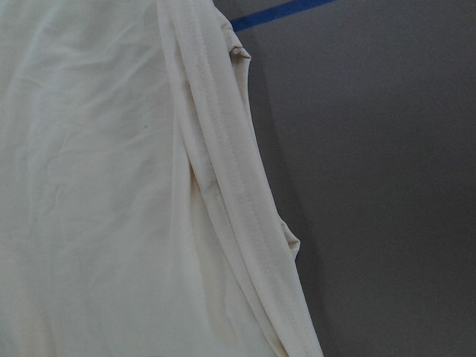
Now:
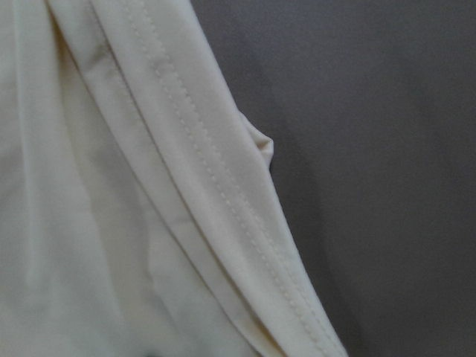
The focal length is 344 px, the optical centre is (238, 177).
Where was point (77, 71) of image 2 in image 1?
[199, 191]
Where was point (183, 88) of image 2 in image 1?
[253, 211]
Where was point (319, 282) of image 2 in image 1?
[318, 325]
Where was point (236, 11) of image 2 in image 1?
[288, 163]
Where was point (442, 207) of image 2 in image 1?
[398, 295]
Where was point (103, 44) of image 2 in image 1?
[213, 180]
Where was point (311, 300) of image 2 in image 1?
[310, 335]
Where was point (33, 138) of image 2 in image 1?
[174, 226]
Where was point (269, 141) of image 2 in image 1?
[298, 241]
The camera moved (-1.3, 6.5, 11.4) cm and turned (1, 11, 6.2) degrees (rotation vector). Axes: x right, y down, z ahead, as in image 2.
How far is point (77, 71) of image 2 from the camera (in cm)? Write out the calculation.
Same point in image 1: (199, 191)
Lens distortion: small
Without the rotation = (199, 191) rotated by (-1, -11, -6.2) degrees = (132, 206)
Shift in y = 206 − 71 = 135 px
Pixels from centre = 206 − 177 = 29 px
Depth = (focal length × move down − pixels from centre × move ahead) / shift = (344 × 6.5 − 29 × 11.4) / 135 = (2236 − 330.6) / 135 = 1905.4 / 135 = 14.1 cm
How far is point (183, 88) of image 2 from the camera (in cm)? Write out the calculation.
Same point in image 1: (253, 211)
Lens distortion: small
Without the rotation = (253, 211) rotated by (-1, -11, -6.2) degrees = (191, 219)
Shift in y = 219 − 88 = 131 px
Pixels from centre = 219 − 177 = 42 px
Depth = (focal length × move down − pixels from centre × move ahead) / shift = (344 × 6.5 − 42 × 11.4) / 131 = (2236 − 478.8) / 131 = 1757.2 / 131 = 13.4 cm
